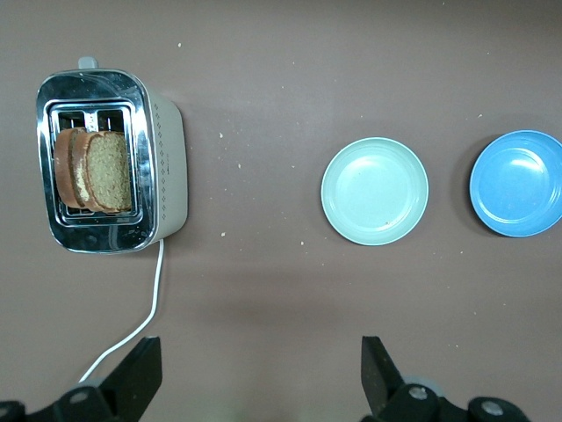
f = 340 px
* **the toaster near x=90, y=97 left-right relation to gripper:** left
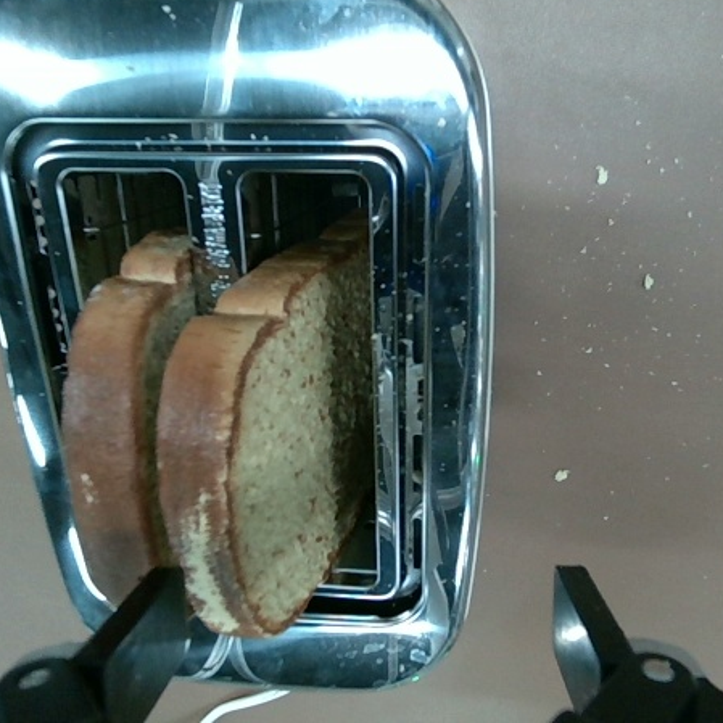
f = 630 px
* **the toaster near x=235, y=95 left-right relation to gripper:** left
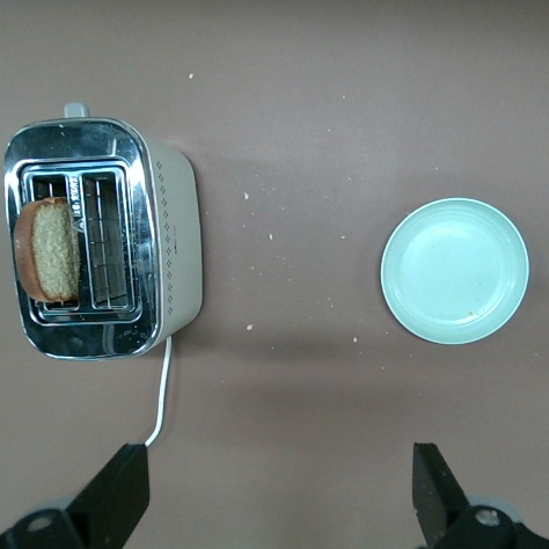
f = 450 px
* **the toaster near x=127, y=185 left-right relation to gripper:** left
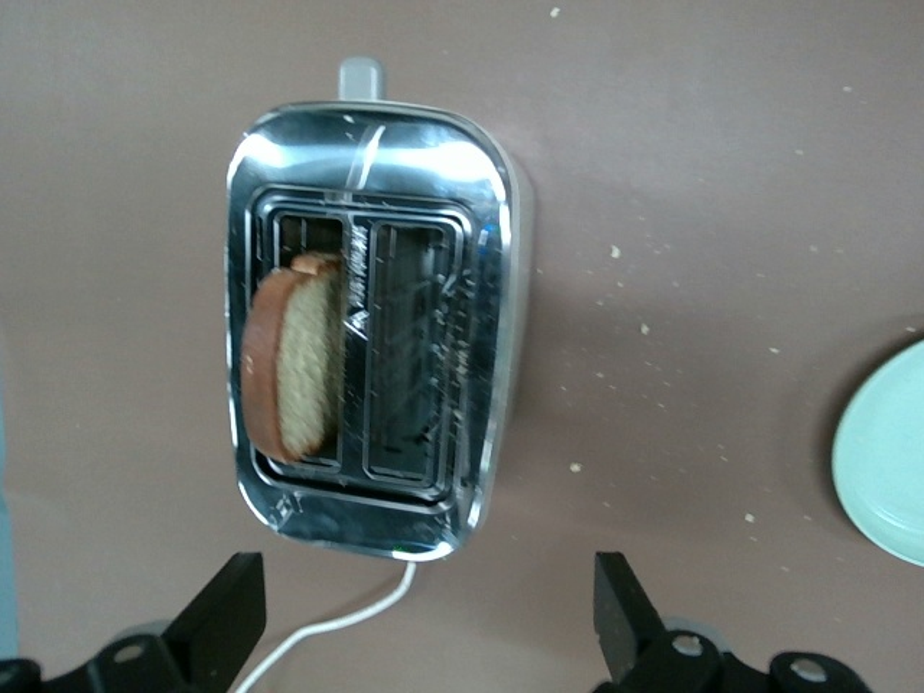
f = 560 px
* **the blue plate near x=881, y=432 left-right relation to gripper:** right
